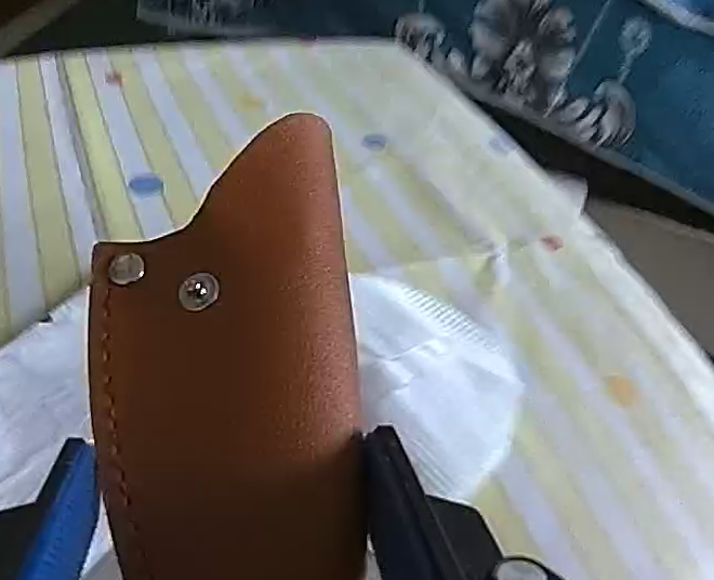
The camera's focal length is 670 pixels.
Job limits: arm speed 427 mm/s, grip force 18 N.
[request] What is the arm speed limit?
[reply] 427 mm/s
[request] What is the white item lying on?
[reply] The white item is lying on the striped tablecloth.
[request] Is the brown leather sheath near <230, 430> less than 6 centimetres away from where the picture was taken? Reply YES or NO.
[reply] NO.
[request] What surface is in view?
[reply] a table with a striped, dotted cloth
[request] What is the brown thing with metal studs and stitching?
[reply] a leather sheath
